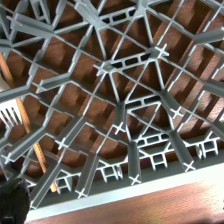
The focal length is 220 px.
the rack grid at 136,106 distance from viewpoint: 25.8 centimeters
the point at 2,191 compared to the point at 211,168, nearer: the point at 2,191
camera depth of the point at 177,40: 25.1 centimeters
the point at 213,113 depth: 27.0 centimeters
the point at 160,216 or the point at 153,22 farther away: the point at 160,216
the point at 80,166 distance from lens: 30.4 centimeters
